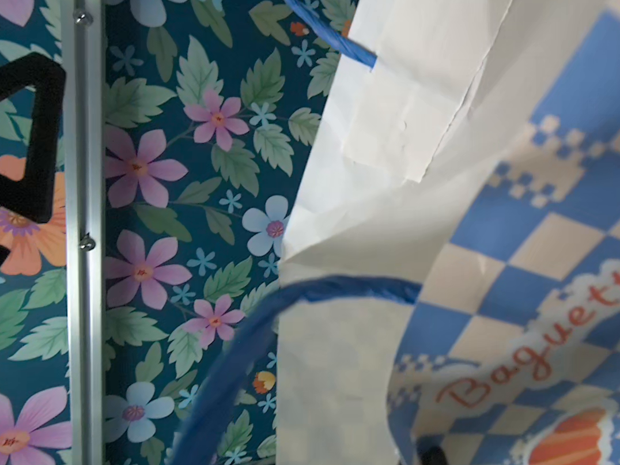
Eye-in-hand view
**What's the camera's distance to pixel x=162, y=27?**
0.493 meters

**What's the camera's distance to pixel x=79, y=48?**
0.449 meters

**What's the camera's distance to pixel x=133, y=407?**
0.603 meters

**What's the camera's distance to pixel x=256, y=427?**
0.674 meters

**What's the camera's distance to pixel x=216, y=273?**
0.589 meters

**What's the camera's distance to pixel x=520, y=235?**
0.055 meters

